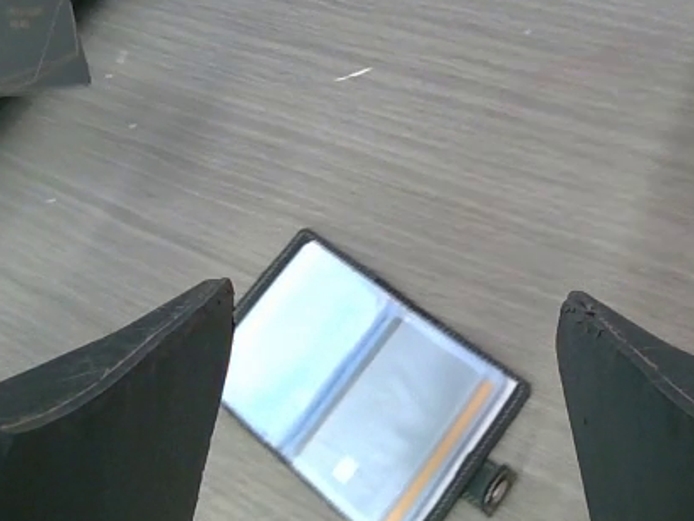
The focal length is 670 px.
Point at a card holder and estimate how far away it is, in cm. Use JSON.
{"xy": [388, 427], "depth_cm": 31.8}
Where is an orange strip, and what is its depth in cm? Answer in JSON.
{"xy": [481, 393], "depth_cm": 31.7}
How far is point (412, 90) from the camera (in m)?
0.41
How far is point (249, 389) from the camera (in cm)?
34.5
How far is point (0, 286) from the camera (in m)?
0.42
